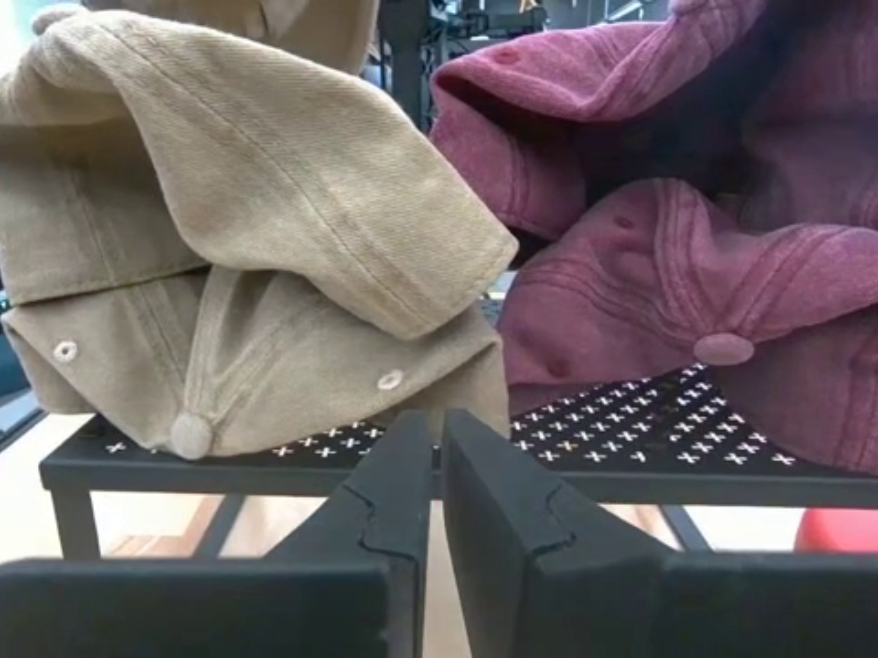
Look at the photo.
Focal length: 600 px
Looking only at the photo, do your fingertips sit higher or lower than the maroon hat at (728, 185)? Lower.
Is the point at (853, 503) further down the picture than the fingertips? Yes.
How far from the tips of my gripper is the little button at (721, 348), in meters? 0.171m.
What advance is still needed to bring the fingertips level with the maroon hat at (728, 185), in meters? 0.184m.
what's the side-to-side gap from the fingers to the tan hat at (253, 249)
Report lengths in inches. 2.0in left.
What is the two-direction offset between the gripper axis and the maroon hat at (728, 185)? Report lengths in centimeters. 14.9cm right / 2.3cm up.
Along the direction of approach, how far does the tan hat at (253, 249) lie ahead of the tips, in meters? 0.086m.
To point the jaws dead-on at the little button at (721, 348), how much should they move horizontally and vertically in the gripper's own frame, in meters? 0.121m right / 0.031m down.
